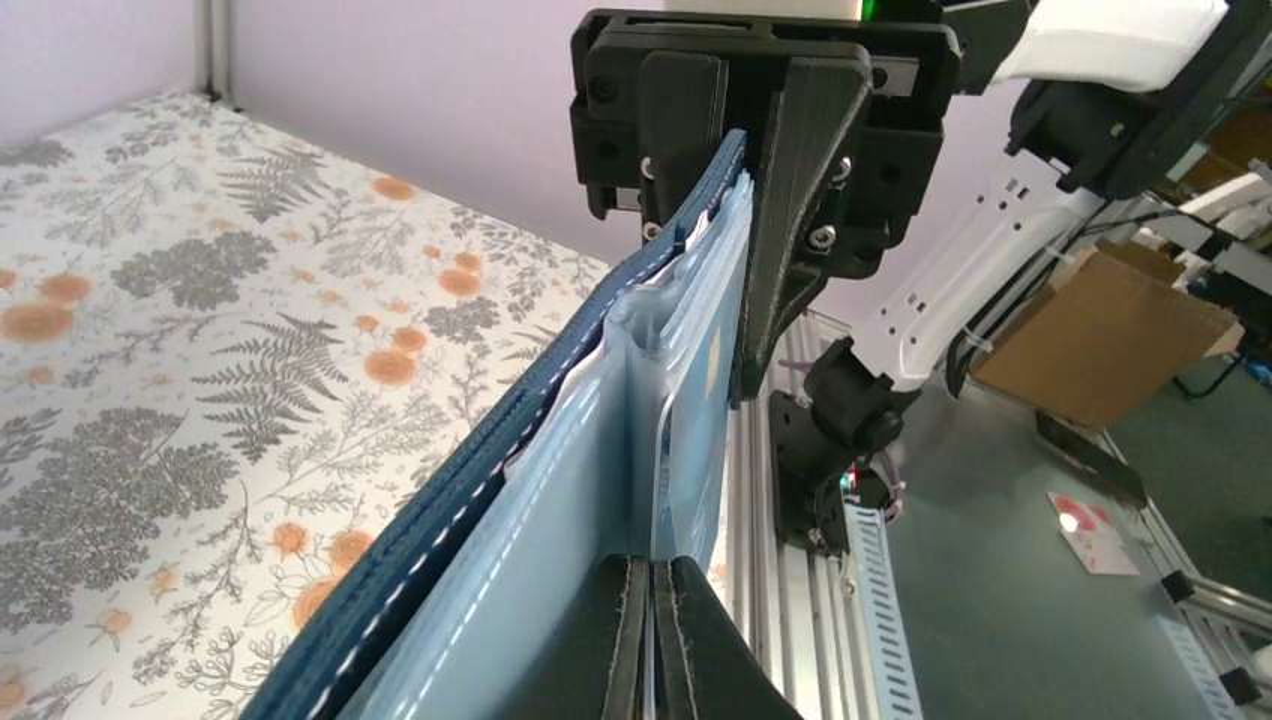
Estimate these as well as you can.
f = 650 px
Operator: Tell me how wide the brown cardboard box at column 1110, row 333 is.
Robot: 245 millimetres
